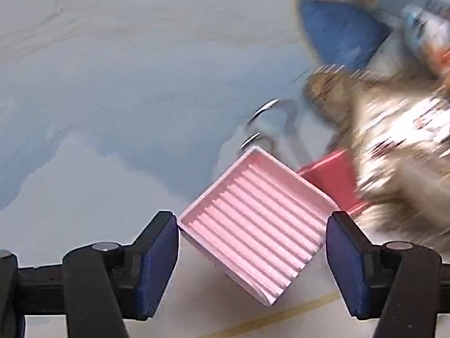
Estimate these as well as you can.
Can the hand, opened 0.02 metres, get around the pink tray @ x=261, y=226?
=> No.
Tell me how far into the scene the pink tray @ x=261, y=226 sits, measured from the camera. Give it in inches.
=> 6.4 inches.
